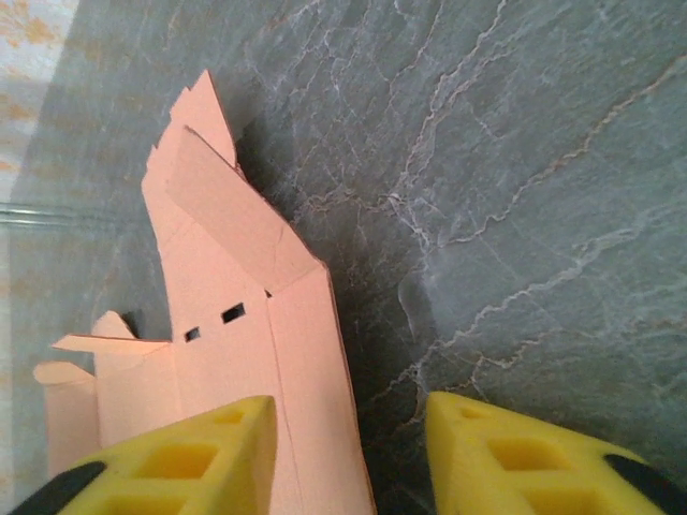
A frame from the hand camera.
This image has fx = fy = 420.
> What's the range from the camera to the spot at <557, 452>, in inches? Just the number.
2.6
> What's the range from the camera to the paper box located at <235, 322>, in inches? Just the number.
6.1
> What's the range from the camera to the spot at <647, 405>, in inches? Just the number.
2.8
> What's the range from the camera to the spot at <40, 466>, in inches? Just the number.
17.7
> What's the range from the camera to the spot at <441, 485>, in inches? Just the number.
3.2
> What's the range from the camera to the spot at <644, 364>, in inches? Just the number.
2.8
